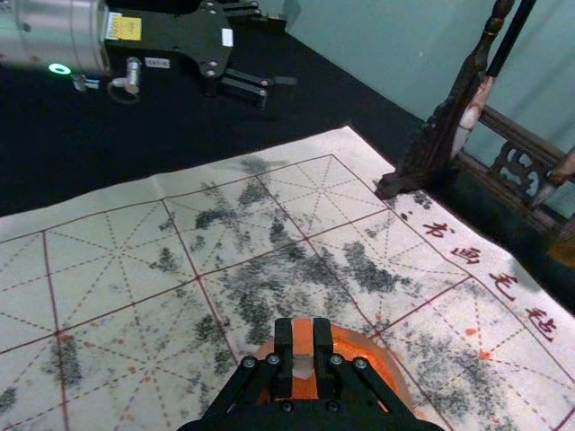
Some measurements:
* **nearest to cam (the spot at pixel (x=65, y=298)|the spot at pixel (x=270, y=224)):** spot at pixel (x=65, y=298)
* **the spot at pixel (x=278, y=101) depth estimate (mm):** 487
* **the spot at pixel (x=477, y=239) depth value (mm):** 324
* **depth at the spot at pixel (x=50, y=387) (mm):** 212
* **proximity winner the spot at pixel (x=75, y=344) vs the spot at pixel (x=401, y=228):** spot at pixel (x=75, y=344)
